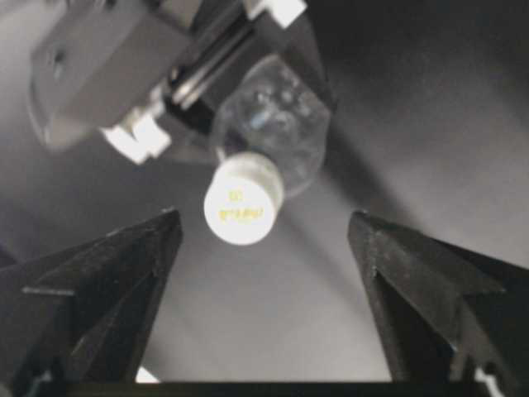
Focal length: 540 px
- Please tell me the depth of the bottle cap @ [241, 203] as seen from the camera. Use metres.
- 0.226 m.
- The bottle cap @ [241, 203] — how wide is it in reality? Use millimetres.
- 31 mm.
